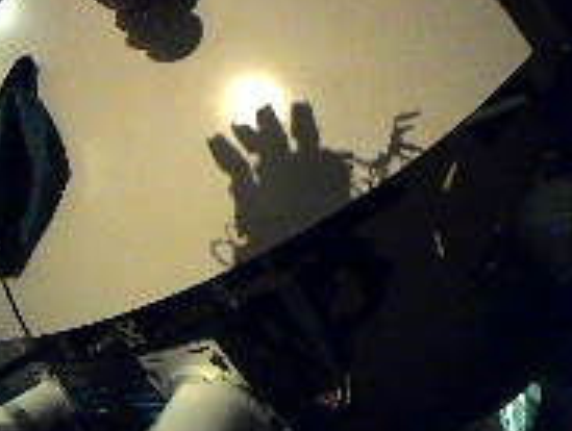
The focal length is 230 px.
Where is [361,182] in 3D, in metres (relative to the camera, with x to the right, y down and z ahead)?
(0.058, -0.023, 0.176)

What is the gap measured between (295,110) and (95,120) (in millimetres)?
207

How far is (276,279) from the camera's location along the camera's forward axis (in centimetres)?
72.0

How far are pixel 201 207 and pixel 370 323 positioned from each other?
3.714 feet

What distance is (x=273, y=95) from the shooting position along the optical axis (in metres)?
0.17

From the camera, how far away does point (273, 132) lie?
174 millimetres

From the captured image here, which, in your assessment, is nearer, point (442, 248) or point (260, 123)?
point (260, 123)

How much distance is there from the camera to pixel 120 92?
17.4cm

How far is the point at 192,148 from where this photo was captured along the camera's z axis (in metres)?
0.18

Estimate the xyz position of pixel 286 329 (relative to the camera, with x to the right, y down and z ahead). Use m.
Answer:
(0.006, 0.325, 0.656)

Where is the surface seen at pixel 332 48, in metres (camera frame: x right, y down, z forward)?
(0.043, -0.133, 0.160)

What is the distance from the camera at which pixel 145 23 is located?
15.9 cm

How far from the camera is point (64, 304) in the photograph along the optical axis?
21.9cm

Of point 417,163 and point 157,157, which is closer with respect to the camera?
point 157,157

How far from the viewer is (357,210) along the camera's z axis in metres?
1.01

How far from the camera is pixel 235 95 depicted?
0.17 meters

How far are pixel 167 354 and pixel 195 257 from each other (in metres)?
0.17

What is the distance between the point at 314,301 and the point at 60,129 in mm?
1066

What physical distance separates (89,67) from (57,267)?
0.25m

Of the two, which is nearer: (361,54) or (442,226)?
(361,54)

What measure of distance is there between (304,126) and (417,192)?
985 mm
